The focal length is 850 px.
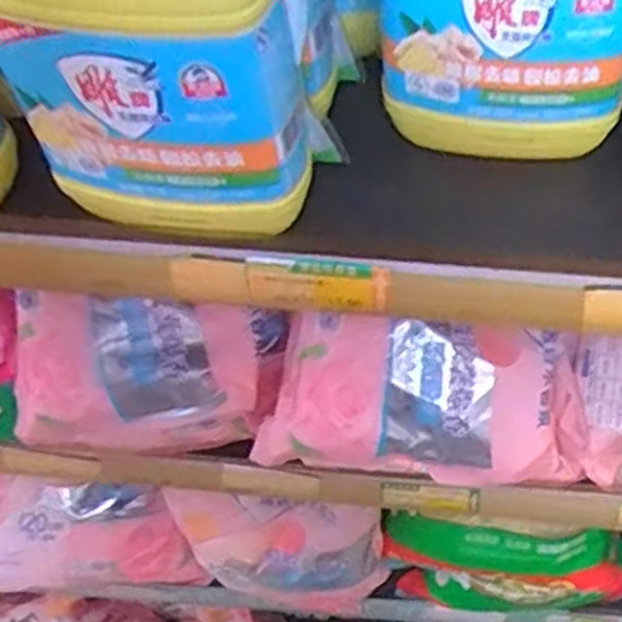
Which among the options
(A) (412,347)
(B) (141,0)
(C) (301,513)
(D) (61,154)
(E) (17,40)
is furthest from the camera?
(C) (301,513)

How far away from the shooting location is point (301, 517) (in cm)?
90.7

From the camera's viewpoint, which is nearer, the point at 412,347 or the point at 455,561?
the point at 412,347

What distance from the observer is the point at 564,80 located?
1.615 feet

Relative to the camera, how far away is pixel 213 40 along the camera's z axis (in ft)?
1.370

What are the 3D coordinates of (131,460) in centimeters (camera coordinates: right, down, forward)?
(-16.4, 14.2, 80.8)

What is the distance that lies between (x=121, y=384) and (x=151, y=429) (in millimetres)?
56

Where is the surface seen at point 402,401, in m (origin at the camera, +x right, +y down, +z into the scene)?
(0.073, 0.072, 0.664)

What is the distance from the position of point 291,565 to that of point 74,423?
0.312 metres

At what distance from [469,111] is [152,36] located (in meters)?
0.189

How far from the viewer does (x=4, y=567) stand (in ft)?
3.514

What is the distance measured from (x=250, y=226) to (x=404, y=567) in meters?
0.610

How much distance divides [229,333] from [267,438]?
9.1 cm

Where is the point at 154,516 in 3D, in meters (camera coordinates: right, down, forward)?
(-0.189, 0.254, 1.054)

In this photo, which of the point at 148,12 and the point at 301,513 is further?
the point at 301,513

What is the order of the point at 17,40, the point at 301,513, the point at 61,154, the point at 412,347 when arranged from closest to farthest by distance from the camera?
the point at 17,40
the point at 61,154
the point at 412,347
the point at 301,513

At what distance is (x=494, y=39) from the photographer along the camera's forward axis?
1.561 feet

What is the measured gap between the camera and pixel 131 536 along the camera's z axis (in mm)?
1045

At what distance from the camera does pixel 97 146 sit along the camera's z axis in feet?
1.601

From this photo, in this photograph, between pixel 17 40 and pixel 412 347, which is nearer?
pixel 17 40

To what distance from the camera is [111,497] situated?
3.399 feet

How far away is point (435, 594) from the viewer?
3.267 ft

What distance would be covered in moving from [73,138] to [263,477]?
38.9 centimetres
